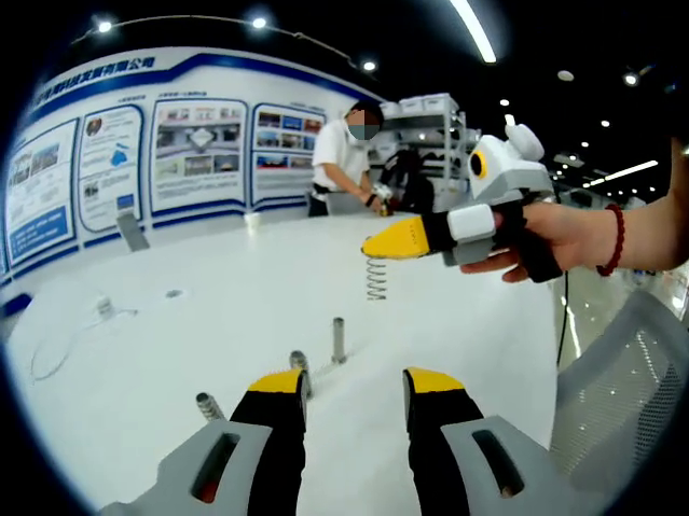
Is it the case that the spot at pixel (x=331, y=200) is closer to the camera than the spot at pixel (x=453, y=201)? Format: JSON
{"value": true}
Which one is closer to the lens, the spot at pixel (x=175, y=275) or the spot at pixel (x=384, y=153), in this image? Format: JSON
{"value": "spot at pixel (x=175, y=275)"}
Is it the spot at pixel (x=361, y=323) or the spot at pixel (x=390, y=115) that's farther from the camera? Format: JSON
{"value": "spot at pixel (x=390, y=115)"}
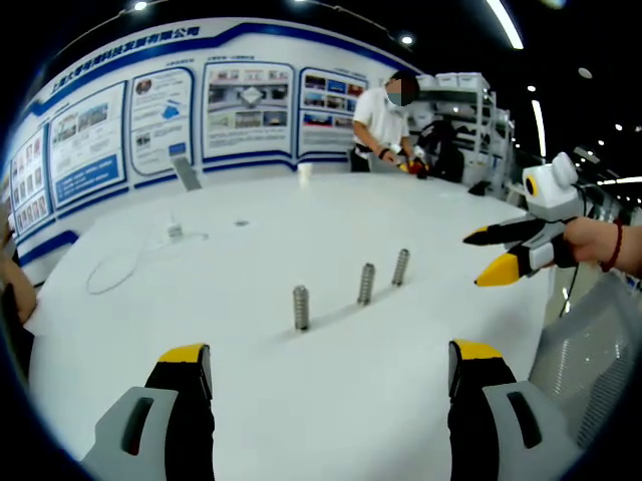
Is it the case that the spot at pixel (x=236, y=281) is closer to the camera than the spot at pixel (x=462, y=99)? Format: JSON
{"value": true}
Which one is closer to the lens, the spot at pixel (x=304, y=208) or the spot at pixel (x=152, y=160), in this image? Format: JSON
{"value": "spot at pixel (x=304, y=208)"}
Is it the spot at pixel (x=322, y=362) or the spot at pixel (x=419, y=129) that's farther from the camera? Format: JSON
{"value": "spot at pixel (x=419, y=129)"}
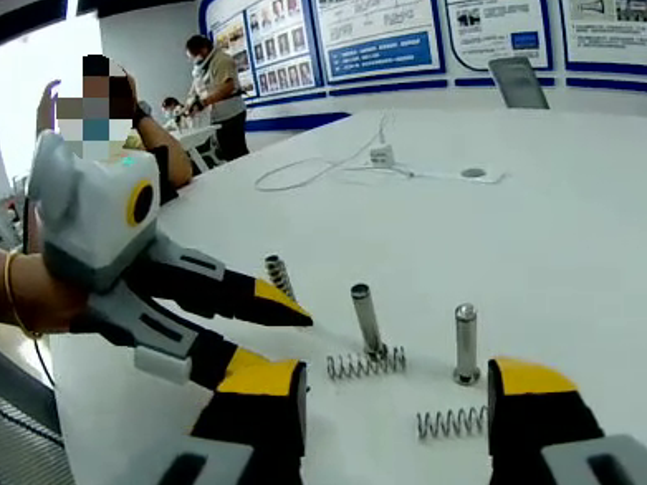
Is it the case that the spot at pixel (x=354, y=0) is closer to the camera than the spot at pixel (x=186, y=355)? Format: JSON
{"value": false}
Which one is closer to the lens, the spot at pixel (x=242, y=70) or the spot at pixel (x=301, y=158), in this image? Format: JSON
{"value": "spot at pixel (x=301, y=158)"}
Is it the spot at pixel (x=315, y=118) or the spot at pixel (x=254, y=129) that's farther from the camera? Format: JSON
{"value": "spot at pixel (x=254, y=129)"}
